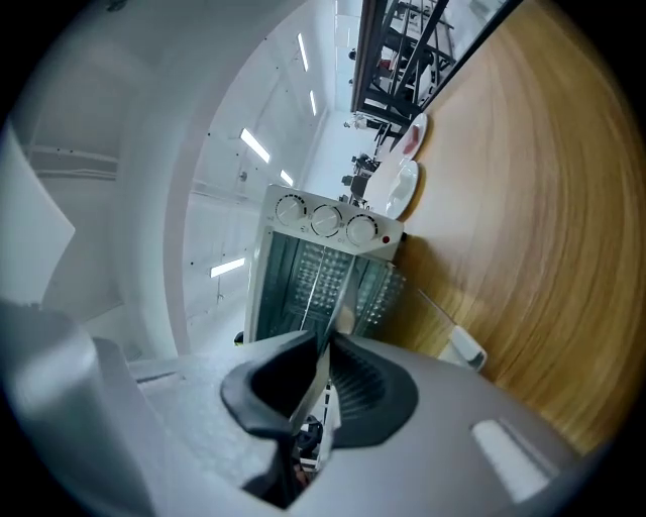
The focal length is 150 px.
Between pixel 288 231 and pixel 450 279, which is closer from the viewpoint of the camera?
pixel 450 279

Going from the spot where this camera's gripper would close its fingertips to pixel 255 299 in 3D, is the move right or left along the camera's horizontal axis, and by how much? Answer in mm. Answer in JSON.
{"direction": "left", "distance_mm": 136}

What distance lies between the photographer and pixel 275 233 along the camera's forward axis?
0.912ft

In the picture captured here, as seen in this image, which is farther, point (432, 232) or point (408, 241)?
point (408, 241)

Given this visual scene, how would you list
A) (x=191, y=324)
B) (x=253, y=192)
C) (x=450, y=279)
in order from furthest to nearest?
1. (x=253, y=192)
2. (x=191, y=324)
3. (x=450, y=279)

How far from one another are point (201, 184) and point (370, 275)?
3368 millimetres

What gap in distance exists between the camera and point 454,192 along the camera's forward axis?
0.163 m

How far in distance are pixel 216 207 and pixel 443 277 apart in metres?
3.723

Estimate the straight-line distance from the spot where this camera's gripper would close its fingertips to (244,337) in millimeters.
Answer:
323

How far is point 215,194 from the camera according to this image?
2.607 m

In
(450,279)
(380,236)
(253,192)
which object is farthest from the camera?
(253,192)

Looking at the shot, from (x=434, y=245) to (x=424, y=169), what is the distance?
0.183 meters

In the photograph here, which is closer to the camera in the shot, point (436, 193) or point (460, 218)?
point (460, 218)

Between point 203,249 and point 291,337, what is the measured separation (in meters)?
3.634

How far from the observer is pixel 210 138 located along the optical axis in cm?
195.5

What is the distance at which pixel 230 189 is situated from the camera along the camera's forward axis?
2962 mm

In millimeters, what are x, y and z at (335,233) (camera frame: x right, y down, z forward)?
(20, -44, 254)

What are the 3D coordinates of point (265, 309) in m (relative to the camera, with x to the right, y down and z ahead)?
(-0.138, 0.119, 0.339)

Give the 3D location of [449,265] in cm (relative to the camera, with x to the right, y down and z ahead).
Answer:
(15.2, 0.7, 15.3)

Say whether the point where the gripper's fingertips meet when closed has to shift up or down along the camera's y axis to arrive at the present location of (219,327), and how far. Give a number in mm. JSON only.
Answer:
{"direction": "down", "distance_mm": 1485}

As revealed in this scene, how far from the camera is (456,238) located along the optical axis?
0.150 meters

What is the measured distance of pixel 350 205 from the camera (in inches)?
9.63

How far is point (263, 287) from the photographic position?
30.3cm

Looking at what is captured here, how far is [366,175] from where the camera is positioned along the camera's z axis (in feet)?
8.636

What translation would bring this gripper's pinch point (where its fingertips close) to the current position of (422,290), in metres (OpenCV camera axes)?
(0.146, -0.010, 0.084)

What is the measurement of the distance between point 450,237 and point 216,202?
3707mm

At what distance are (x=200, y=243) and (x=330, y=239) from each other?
345.1cm
